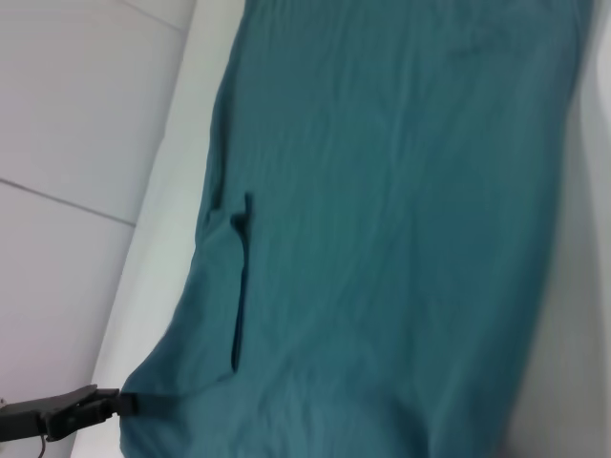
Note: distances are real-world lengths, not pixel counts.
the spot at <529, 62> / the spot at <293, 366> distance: 9 in.
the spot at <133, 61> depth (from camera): 41 in.
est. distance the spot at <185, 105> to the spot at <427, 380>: 30 in.
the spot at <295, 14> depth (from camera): 23 in.
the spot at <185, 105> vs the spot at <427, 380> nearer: The spot at <427, 380>.
